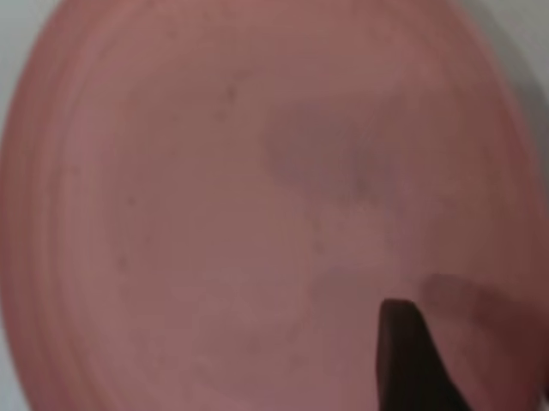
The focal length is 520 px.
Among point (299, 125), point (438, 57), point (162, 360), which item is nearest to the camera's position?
point (438, 57)

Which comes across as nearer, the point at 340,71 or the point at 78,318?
the point at 340,71

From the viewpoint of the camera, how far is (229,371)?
174mm

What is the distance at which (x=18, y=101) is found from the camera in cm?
22.9

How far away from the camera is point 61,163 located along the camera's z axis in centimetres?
22.0

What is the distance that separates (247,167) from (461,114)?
0.219 ft

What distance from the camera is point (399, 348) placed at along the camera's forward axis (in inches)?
3.89

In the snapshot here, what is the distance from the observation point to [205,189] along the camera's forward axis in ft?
0.582

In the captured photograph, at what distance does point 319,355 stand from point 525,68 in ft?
0.310

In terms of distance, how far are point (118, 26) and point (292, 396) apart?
14.6 cm

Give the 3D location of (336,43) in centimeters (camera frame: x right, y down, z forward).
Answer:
(1.9, -4.7, 14.9)

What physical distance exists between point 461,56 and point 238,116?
70 mm

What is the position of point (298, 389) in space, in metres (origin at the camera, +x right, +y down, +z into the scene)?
(0.009, 0.055, 0.160)

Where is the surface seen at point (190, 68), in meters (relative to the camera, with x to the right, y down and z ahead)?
(-0.027, -0.048, 0.179)

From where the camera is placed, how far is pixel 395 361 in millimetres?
94

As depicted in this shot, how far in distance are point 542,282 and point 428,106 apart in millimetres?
51

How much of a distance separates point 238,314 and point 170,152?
0.062 metres

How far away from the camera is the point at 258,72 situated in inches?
6.45

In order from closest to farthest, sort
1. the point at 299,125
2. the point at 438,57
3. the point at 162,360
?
the point at 438,57, the point at 299,125, the point at 162,360

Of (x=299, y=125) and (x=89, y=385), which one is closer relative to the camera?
(x=299, y=125)

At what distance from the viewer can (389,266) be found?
0.143 m

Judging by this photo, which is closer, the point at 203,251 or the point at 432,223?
the point at 432,223

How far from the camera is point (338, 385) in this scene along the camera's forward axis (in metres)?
0.152
